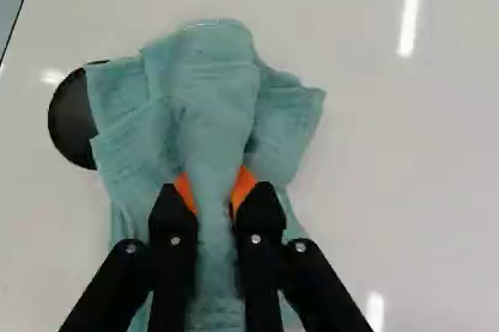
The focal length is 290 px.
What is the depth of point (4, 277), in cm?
20.1
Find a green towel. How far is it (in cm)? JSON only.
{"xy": [217, 123], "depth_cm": 14.4}
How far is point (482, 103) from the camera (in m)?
0.227
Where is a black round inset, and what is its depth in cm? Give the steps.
Position in the image: (73, 129)
Opposite edges: (63, 82), (80, 166)
Size in the image = sqrt((80 - 63)^2 + (166 - 82)^2) = 86 px
True size: about 7.0 cm
Distance from the camera = focal length * true size / size in the image = 290 * 7.0 / 86 = 23.6 cm
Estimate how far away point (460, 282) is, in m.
0.200
